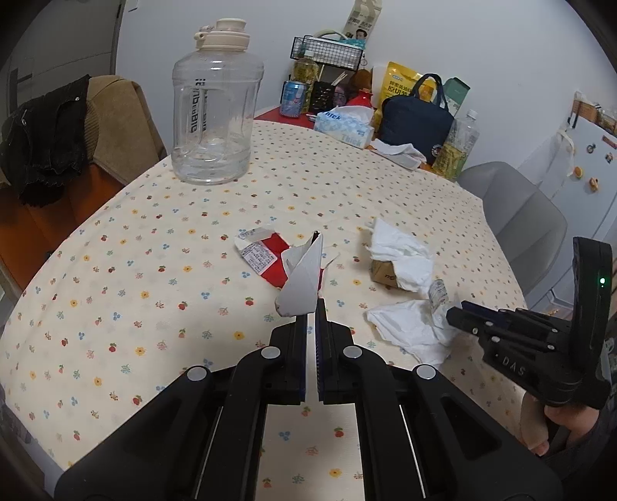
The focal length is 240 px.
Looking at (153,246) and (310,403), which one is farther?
(153,246)

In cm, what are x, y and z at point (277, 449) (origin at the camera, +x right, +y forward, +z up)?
(-2.0, 11.1, -13.1)

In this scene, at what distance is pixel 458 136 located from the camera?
0.506 m

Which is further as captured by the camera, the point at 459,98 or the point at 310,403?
the point at 459,98

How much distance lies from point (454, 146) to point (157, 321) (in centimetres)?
73.1

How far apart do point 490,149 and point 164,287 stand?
1295mm

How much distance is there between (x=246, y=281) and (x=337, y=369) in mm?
147

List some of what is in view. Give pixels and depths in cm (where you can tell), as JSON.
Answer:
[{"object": "navy bag", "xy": [415, 120], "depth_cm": 57.4}, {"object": "table", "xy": [154, 239], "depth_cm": 20.8}, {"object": "can", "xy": [293, 98], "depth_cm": 59.1}, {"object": "folded white paper scrap", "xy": [301, 287], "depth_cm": 9.9}, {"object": "big clear water jug", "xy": [216, 112]}, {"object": "small brown box", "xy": [384, 272], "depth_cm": 23.0}]

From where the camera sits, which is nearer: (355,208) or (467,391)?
(467,391)

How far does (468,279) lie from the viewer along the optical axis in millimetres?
282

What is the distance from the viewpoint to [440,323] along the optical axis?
18.7 cm

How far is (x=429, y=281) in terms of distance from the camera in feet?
0.700

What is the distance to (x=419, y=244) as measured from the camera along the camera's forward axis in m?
0.238

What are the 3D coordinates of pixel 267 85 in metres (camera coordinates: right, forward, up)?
(-0.181, 0.855, 0.709)

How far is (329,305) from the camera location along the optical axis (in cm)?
20.7

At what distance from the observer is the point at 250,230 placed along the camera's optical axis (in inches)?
9.45

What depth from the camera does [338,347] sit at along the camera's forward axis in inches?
3.23

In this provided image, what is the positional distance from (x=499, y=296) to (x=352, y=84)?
0.864 metres
